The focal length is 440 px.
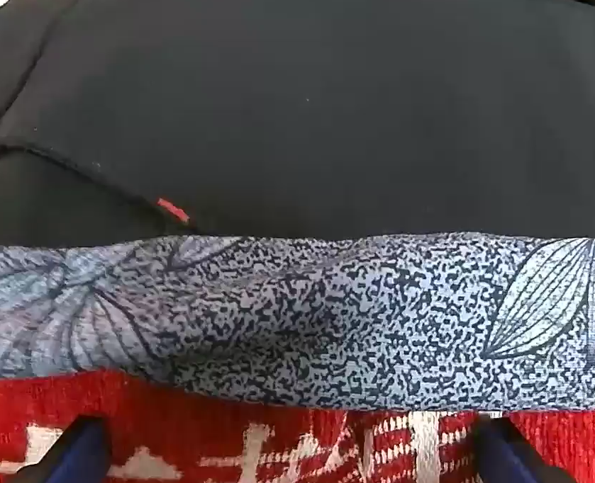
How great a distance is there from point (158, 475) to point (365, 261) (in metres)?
0.079

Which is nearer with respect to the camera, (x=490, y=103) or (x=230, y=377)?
(x=230, y=377)

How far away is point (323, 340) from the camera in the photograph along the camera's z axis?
8.8cm

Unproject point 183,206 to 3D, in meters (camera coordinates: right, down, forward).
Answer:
(-0.028, -0.009, 0.107)

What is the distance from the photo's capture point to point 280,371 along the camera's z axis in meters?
0.088

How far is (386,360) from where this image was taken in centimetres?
8.7

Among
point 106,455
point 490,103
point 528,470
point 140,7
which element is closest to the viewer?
point 528,470

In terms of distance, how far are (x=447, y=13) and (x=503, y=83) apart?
4.4cm

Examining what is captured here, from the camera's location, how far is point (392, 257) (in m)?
0.095

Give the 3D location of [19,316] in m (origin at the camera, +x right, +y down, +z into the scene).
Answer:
(-0.066, 0.016, 0.088)

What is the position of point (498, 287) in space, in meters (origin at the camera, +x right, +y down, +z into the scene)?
(0.046, 0.010, 0.092)

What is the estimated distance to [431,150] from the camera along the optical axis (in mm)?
115

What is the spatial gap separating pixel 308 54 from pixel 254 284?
8.3 centimetres

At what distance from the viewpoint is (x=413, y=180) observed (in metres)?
0.110

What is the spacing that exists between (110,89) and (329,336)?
0.334 feet

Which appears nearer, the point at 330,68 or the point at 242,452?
the point at 242,452

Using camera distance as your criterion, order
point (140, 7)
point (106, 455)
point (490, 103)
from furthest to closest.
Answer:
point (140, 7)
point (490, 103)
point (106, 455)

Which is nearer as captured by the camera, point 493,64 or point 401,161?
point 401,161

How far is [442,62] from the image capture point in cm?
13.3

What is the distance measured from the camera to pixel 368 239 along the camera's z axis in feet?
0.332

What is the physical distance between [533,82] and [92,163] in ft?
0.472

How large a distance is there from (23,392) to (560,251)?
15.2 cm

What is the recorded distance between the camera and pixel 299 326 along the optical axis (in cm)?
8.9
